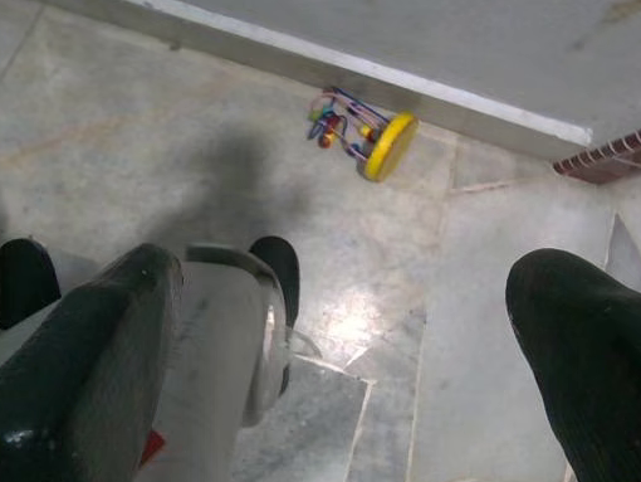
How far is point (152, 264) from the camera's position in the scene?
89 mm

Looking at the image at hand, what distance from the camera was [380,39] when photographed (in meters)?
0.498

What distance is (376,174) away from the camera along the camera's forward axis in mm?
586

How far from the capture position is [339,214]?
64.1 centimetres

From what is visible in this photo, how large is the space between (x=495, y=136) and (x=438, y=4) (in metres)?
0.244

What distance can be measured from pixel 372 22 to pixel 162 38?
11.78 inches

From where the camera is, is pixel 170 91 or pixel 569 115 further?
pixel 170 91

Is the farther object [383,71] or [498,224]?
[498,224]

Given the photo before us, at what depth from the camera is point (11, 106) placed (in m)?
0.621

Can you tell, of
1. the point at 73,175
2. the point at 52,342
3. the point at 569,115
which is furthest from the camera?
the point at 73,175

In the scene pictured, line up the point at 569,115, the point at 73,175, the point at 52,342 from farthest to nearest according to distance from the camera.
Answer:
1. the point at 73,175
2. the point at 569,115
3. the point at 52,342

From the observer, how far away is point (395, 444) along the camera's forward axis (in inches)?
24.99

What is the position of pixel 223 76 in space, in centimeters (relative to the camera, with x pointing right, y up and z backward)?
(-12.2, 20.5, -62.9)

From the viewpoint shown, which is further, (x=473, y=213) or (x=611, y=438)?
(x=473, y=213)

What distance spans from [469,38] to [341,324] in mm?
354

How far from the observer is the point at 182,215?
63.4cm

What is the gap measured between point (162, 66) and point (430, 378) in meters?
0.514

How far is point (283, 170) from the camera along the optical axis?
0.639 m

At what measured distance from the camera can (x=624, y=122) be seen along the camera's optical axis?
0.508 meters

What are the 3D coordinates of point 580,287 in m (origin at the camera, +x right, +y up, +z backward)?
(0.042, -0.007, -0.083)

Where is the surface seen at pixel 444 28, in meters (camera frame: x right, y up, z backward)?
(0.108, 0.186, -0.448)

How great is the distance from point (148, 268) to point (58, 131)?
0.628 m

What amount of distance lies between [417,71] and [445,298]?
0.913ft
